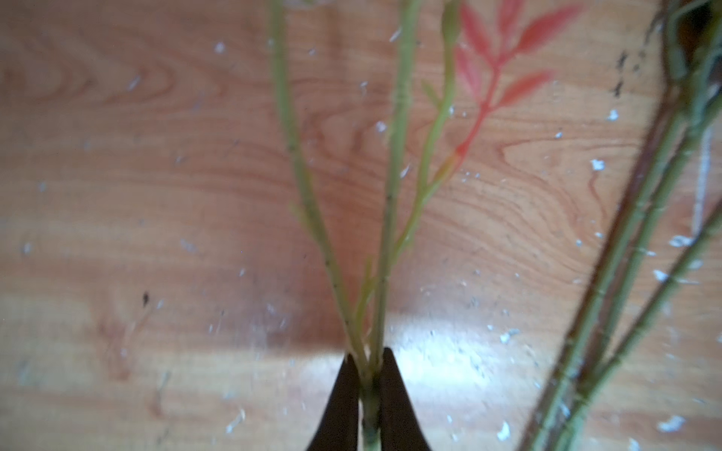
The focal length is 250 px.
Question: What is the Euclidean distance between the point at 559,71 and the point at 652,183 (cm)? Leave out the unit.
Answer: 5.9

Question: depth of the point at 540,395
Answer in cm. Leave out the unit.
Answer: 11.5

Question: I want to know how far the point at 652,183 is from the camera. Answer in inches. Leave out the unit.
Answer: 4.1

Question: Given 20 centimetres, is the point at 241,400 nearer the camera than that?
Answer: yes

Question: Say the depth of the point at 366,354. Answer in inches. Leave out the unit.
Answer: 4.2

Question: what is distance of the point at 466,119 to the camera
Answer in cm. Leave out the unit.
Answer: 9.8

